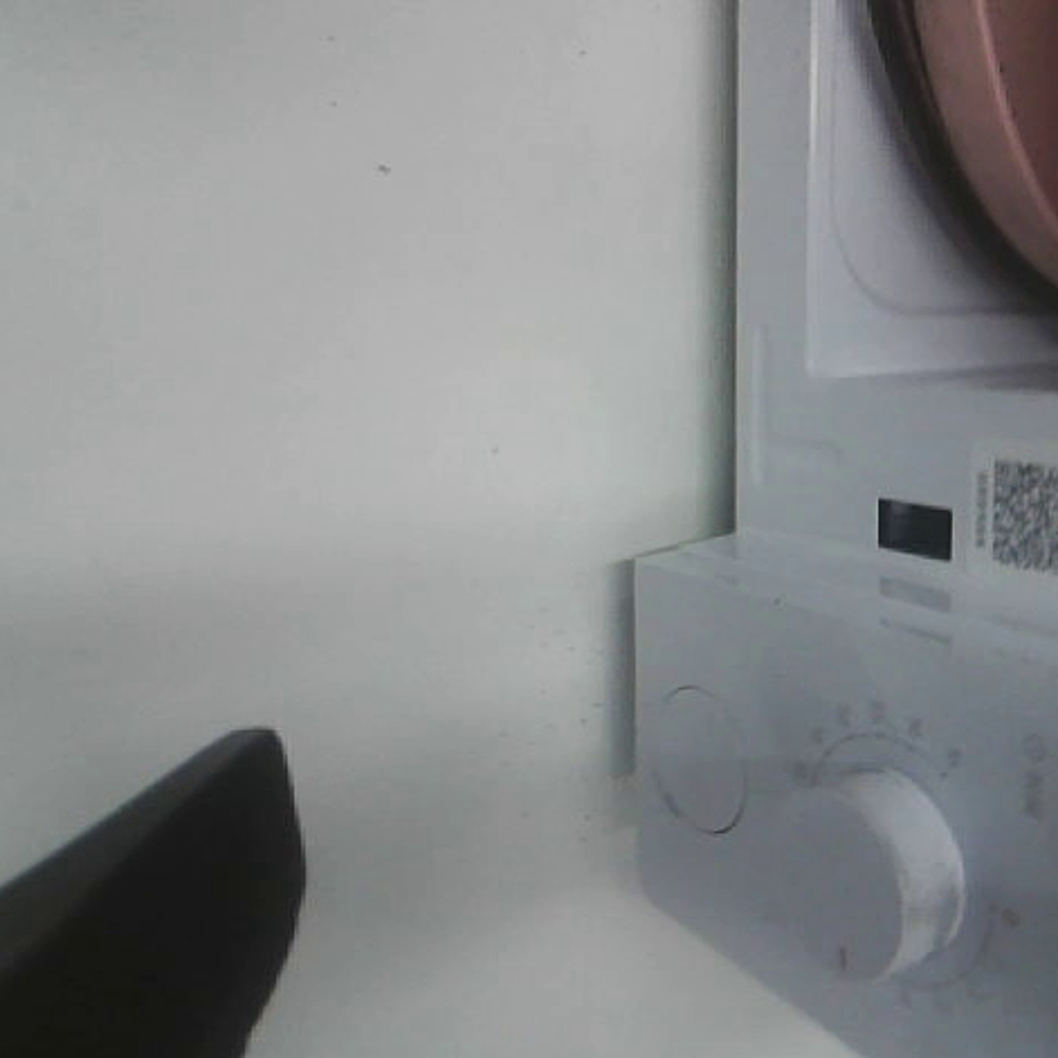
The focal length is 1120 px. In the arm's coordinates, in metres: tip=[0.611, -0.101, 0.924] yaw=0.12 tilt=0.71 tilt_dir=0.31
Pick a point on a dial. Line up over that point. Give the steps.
Dial: at (870, 863)
Going straight down, the gripper lands at: (189, 512)
Error right in the picture ≈ 0.077 m
Error up in the picture ≈ -0.055 m
Picture right, in the arm's axes = (cos(yaw), sin(yaw)) = (cos(0.12), sin(0.12)) = (0.993, 0.120)
Picture up, in the arm's axes = (-sin(yaw), cos(yaw)) = (-0.120, 0.993)
Move = error right * picture right + error up * picture up = 0.077 * (0.993, 0.120) + (-0.055) * (-0.120, 0.993) = (0.083, -0.045) m
New position = tip + move = (0.611, -0.101) + (0.083, -0.045) = (0.694, -0.146) m
Length of the move = sqrt(0.083^2 + (-0.045)^2) = 0.094 m
Already lined up (within 0.02 m)? 0.094 >= 0.02, so no
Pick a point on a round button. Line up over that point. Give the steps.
Round button: at (695, 753)
Going straight down, the gripper lands at: (189, 512)
Error right in the picture ≈ 0.083 m
Error up in the picture ≈ -0.056 m
Picture right, in the arm's axes = (cos(yaw), sin(yaw)) = (cos(0.12), sin(0.12)) = (0.993, 0.120)
Picture up, in the arm's axes = (-sin(yaw), cos(yaw)) = (-0.120, 0.993)
Move = error right * picture right + error up * picture up = 0.083 * (0.993, 0.120) + (-0.056) * (-0.120, 0.993) = (0.089, -0.046) m
New position = tip + move = (0.611, -0.101) + (0.089, -0.046) = (0.700, -0.147) m
Length of the move = sqrt(0.089^2 + (-0.046)^2) = 0.100 m
Already lined up (within 0.02 m)? 0.100 >= 0.02, so no
